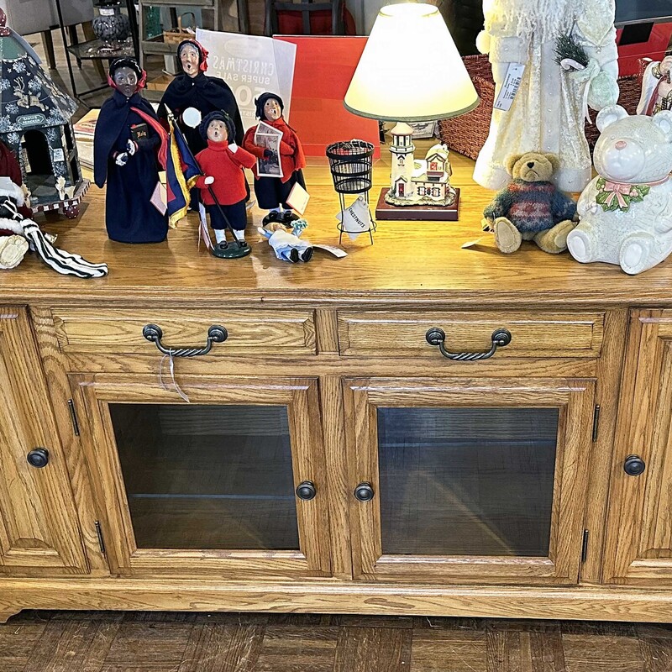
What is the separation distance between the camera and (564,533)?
162cm

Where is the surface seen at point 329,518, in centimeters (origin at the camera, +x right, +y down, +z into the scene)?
(-1, 35, 166)

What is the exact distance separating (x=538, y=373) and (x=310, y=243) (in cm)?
45

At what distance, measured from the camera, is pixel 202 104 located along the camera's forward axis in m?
1.54

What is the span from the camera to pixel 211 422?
1605 millimetres

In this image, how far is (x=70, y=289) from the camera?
1.43 meters

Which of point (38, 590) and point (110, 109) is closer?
point (110, 109)

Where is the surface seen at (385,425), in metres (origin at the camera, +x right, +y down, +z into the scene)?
(0.09, 0.16, 1.56)

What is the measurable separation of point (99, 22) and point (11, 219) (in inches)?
101

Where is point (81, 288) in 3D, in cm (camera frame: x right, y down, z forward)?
(-42, -8, 143)

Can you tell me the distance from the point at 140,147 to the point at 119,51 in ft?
8.43

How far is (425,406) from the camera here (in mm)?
1531

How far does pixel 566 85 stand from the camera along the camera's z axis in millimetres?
1523

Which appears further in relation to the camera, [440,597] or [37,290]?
[440,597]

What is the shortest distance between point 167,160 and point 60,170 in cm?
29

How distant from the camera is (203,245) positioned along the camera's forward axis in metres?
1.55

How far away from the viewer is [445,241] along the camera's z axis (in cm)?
152

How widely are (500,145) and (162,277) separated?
2.20ft

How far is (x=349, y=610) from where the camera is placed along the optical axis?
1755 millimetres

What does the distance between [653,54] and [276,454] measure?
3.85ft

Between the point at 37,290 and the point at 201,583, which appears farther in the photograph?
the point at 201,583
